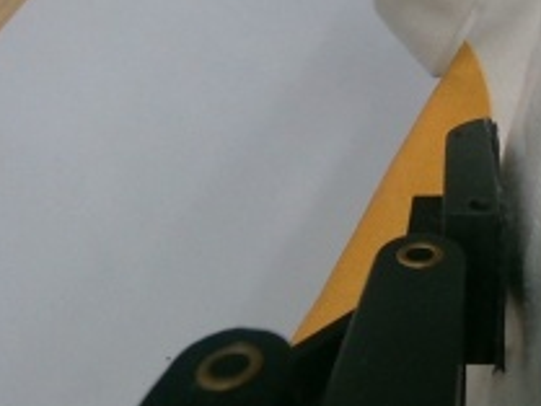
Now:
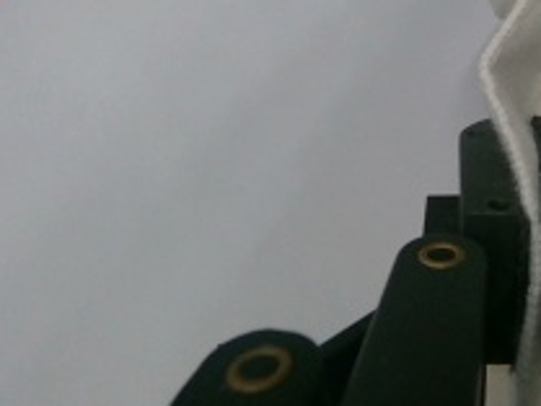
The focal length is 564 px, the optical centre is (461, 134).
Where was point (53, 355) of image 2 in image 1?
[17, 389]
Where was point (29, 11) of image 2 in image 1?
out of view
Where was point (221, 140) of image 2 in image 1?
[160, 179]
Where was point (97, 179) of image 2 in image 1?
[51, 227]
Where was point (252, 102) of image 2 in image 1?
[185, 142]
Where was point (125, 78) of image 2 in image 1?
[73, 134]
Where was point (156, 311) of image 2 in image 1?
[109, 337]
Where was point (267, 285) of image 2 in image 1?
[206, 301]
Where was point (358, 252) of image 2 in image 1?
[283, 262]
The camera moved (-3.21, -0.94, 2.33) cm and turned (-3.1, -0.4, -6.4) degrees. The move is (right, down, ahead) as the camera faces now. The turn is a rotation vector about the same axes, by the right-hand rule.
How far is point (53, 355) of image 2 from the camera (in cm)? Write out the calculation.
Match in image 1: (17, 389)
Lens distortion: too large to triangulate
Depth by eye ≈ 17.5 cm
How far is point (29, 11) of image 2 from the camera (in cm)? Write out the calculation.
Match in image 1: out of view, so can't triangulate
Depth by eye ≈ 22.6 cm
